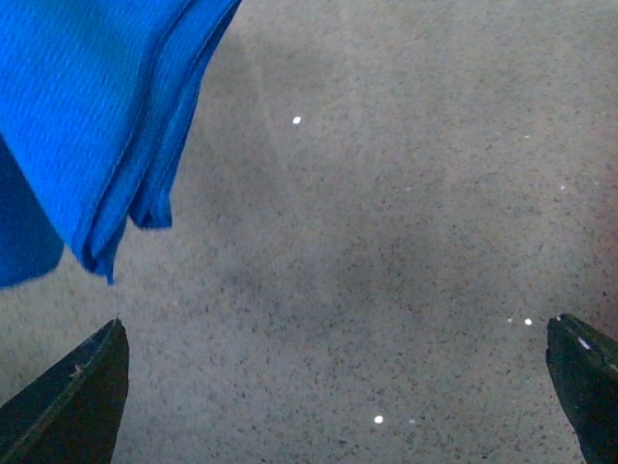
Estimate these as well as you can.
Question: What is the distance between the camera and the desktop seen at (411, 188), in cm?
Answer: 40.0 cm or so.

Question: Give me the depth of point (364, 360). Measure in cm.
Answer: Close to 32.8 cm.

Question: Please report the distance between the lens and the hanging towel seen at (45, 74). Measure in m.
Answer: It's about 0.151 m away.

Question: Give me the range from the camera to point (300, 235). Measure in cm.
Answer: Maybe 39.2 cm.

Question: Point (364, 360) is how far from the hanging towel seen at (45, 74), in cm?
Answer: Best guess: 25.0 cm.

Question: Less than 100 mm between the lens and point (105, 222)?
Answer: no

